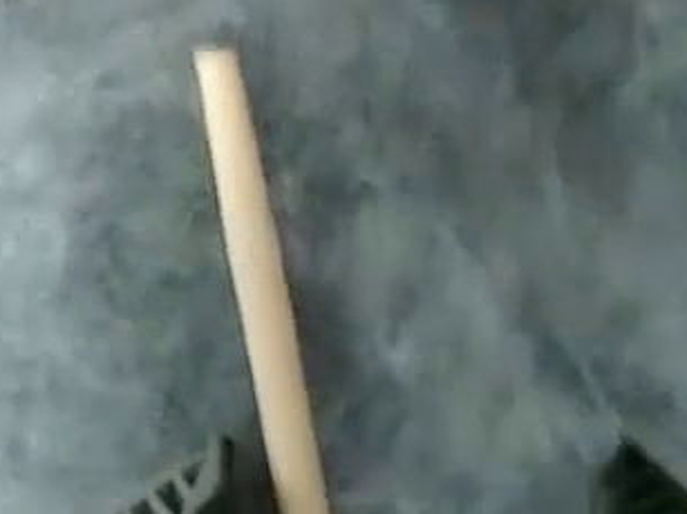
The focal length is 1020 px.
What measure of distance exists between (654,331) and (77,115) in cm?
7.6

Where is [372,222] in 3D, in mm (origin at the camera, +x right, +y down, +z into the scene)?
(4, -4, 125)

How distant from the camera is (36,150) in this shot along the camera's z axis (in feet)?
0.392

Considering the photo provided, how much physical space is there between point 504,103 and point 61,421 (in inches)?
2.66

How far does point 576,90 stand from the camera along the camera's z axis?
123mm

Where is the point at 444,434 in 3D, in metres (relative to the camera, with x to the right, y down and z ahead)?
(0.013, 0.023, 0.132)

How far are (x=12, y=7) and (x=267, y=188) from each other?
3.6 cm

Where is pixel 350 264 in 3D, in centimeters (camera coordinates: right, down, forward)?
(0.1, 0.1, 12.6)

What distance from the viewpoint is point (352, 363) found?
0.129 meters

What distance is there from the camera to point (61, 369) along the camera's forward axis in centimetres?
12.6

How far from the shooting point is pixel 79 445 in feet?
0.422

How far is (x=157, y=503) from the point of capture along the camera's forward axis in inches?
4.19

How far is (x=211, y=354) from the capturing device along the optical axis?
12.7 cm

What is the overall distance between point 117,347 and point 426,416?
4.0cm

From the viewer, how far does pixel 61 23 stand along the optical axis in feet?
0.383

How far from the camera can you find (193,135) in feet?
0.395

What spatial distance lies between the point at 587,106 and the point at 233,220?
0.044 m

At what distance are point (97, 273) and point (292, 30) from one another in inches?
1.48
